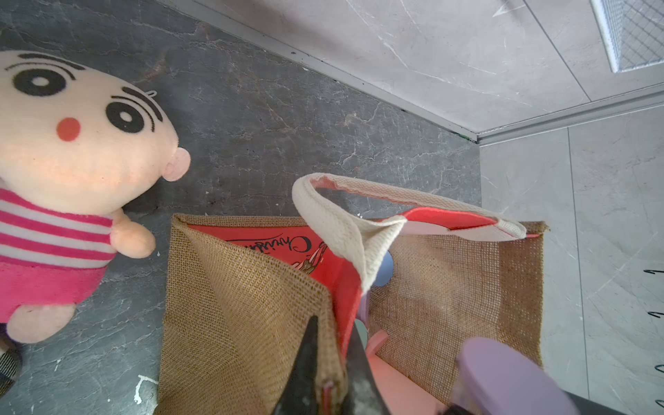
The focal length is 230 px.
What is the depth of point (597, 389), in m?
0.54
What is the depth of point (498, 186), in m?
0.68
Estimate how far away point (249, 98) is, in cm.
30.4
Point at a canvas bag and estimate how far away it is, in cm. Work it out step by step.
Pixel: (464, 288)
Edges: (166, 294), (540, 291)
Apparent span = sqrt((540 - 166)**2 + (294 - 291)**2) = 374 px
Actual span ~ 34.7 cm
Distance from the camera = focal length * actual span / apparent span = 230 * 34.7 / 374 = 21.3 cm
